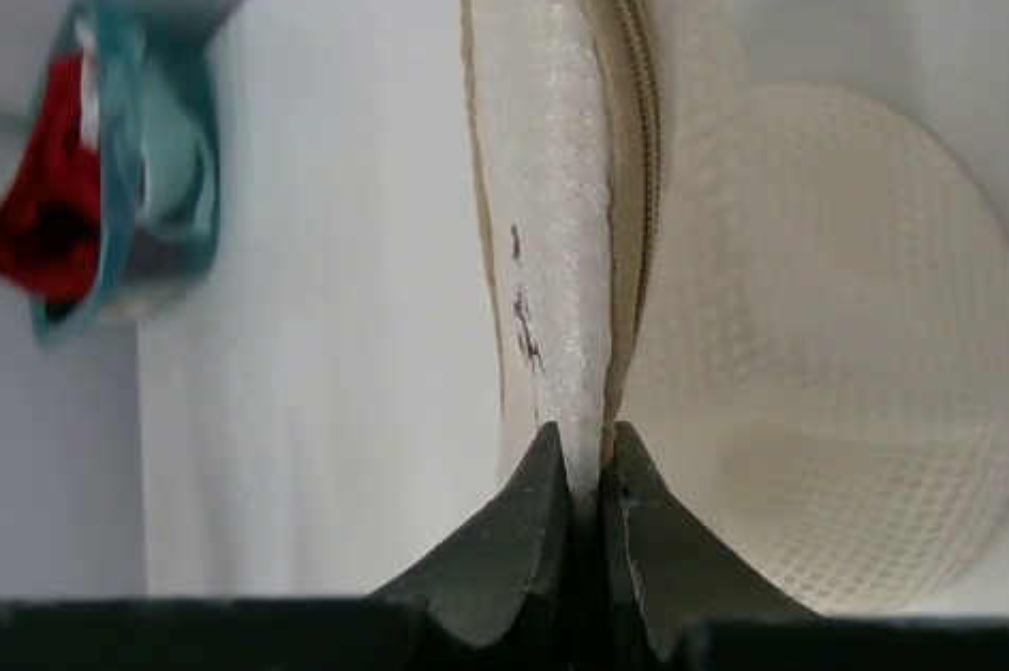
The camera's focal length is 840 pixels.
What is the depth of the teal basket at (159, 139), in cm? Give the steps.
Actual span ≈ 23.3 cm
Edge pixels: (120, 321), (143, 25)
Apparent span = √((143 - 120)² + (321 - 25)²) = 297 px
Distance from the camera = focal length · actual span / apparent span = 840 · 23.3 / 297 = 65.9 cm
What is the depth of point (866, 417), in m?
0.19
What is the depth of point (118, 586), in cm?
86.6
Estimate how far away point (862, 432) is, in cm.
19.4
